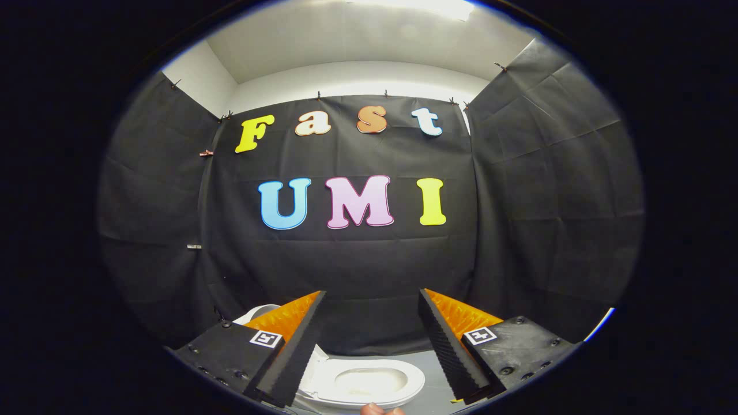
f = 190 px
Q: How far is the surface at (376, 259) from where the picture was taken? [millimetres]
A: It's 961 mm away.
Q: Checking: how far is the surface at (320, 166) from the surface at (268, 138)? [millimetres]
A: My estimate is 487 mm.
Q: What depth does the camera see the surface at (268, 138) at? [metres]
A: The surface at (268, 138) sits about 1.033 m away.
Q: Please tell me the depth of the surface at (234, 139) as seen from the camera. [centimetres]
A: 100.4 cm from the camera.
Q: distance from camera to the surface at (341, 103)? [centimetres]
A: 111.8 cm, roughly.
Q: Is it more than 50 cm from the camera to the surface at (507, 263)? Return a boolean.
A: True
